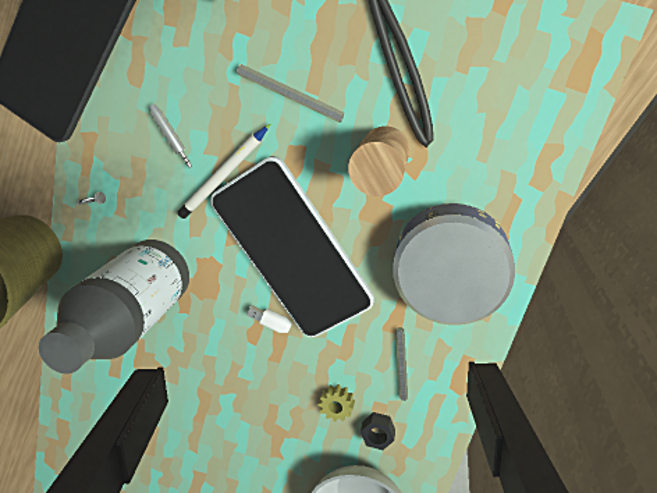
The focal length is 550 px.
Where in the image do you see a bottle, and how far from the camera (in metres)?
(114, 305), 0.377 metres

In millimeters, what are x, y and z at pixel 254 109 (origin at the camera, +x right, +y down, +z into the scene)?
(-55, -102, 401)

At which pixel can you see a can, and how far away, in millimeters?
(454, 265), 379 millimeters

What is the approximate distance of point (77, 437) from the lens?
1.838 feet

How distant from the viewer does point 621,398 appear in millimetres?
797

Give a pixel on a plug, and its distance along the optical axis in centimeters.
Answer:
(270, 319), 45.3 centimeters

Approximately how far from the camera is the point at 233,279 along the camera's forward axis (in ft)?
1.50

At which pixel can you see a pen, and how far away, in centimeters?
(222, 173), 41.5 centimeters

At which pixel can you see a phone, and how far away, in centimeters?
[293,247], 42.8 centimeters

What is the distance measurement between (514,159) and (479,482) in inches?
34.67

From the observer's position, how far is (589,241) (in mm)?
1141

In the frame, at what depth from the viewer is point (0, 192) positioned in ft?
1.55

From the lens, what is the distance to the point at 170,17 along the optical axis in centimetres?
38.8

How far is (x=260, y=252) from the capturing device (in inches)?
17.12

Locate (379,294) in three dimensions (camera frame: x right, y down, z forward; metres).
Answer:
(0.041, 0.038, 0.438)

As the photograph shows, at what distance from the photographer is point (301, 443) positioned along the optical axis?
0.51 meters

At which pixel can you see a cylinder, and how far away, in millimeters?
(380,162), 337 millimeters
